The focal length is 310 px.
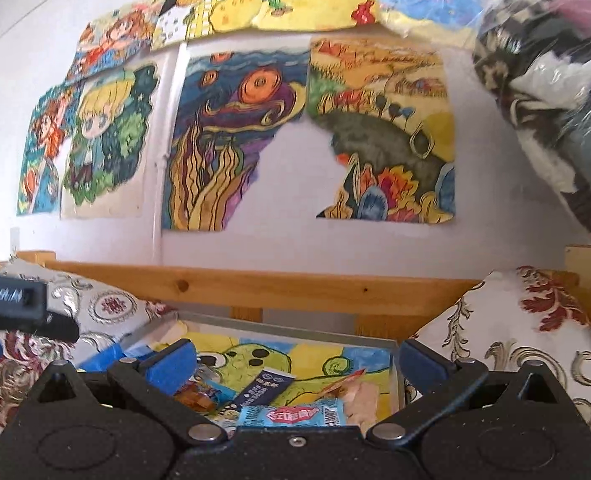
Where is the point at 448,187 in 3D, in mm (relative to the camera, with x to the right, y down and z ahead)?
(269, -97, 502)

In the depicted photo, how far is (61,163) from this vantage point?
0.617 metres

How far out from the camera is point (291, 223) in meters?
0.539

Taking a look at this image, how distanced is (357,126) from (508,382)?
1.697 ft

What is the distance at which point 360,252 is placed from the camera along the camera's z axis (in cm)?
52.1

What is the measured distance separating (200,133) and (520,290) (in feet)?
1.902

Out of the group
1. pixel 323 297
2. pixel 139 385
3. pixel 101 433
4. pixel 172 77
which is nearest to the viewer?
pixel 101 433

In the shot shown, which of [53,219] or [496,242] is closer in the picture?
[496,242]

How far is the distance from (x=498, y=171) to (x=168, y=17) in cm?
79.4

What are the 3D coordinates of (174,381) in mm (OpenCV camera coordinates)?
(-44, 51, 100)

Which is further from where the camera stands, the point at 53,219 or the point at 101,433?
the point at 53,219

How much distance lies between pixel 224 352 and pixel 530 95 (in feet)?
1.804

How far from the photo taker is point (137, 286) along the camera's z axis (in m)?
0.498

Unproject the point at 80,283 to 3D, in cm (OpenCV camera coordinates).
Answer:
(-34.0, 6.2, 40.7)

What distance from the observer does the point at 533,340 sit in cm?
22.1

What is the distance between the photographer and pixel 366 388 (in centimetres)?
28.8

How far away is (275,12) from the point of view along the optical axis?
54.1cm

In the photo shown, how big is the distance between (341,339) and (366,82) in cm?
45.2

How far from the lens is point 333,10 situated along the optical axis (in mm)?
526

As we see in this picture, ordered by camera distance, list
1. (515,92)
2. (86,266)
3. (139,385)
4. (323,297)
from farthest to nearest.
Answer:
(86,266)
(323,297)
(515,92)
(139,385)

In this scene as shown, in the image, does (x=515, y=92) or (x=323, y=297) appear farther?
(x=323, y=297)

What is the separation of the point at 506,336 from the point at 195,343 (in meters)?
0.421

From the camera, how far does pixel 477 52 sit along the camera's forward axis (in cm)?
32.8
